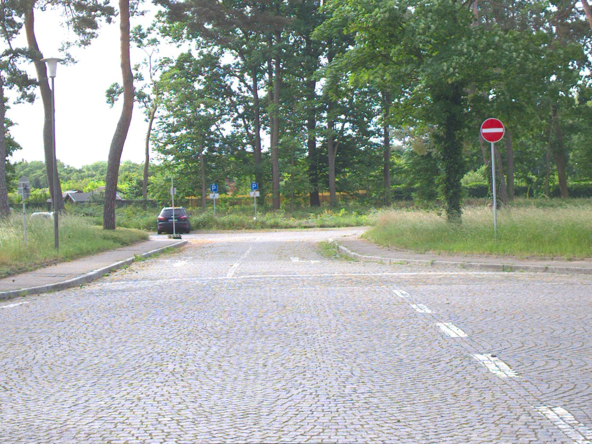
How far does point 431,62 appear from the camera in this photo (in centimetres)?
3494

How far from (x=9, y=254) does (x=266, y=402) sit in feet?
67.6

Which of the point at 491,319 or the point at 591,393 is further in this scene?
the point at 491,319

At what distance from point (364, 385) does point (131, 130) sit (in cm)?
4273

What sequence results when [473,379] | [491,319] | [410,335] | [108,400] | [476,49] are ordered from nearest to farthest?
[108,400] < [473,379] < [410,335] < [491,319] < [476,49]

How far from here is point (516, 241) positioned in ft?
101

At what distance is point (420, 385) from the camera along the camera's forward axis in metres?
10.2

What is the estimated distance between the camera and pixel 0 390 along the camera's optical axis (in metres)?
10.3

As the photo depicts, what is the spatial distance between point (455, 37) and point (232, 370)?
24617 millimetres

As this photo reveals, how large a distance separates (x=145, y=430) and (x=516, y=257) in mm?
22197

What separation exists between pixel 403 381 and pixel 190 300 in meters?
9.21

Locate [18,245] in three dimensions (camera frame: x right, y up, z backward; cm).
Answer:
(-665, -56, -3027)

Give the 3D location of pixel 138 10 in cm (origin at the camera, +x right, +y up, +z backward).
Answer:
(-637, 849, -5101)

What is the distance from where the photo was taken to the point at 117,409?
30.4 feet

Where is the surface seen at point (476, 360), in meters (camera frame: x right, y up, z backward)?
(1.64, -1.26, -11.60)

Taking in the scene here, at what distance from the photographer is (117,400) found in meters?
9.62

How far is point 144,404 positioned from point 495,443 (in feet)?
9.41

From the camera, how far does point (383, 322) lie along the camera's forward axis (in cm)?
1532

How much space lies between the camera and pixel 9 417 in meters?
9.00

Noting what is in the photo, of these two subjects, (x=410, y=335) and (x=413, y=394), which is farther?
(x=410, y=335)

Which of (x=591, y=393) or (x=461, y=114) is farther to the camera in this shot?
(x=461, y=114)

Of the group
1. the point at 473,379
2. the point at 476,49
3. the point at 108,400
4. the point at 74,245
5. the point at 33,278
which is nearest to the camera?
the point at 108,400

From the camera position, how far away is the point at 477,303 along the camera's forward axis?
17908 mm
